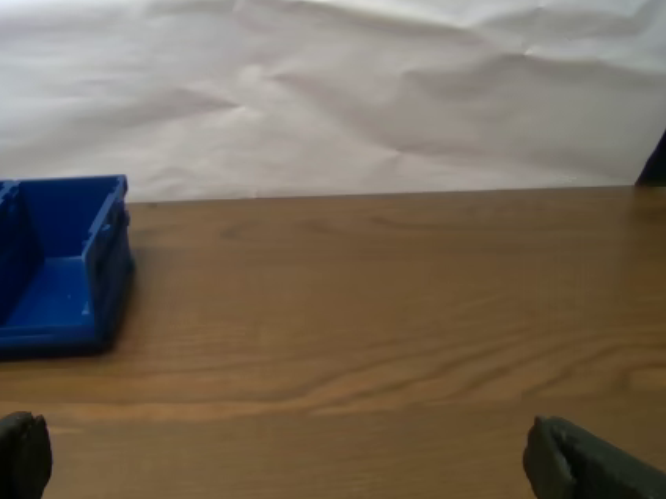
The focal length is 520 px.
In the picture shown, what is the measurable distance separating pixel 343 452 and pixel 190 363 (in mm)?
127

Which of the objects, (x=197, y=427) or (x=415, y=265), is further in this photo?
(x=415, y=265)

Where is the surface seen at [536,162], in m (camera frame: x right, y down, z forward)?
(0.247, -0.106, 0.651)

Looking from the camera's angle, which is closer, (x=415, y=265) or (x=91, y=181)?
(x=91, y=181)

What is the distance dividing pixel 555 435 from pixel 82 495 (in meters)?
0.26

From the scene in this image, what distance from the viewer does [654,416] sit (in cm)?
33.8

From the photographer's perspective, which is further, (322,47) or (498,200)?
(498,200)

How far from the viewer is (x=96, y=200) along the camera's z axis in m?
0.45

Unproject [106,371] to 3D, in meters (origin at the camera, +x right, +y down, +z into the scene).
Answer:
(-0.157, 0.084, 0.342)

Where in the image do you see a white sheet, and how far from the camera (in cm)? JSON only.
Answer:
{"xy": [311, 68], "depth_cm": 53.6}

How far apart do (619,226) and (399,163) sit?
249 mm

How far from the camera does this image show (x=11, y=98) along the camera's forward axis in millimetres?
498

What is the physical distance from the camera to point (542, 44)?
575 millimetres

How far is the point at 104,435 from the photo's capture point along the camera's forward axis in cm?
29.5

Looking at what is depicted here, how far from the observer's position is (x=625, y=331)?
0.42m

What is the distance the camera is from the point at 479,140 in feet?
2.04

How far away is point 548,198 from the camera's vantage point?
652 millimetres

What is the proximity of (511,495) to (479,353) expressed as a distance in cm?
11.8
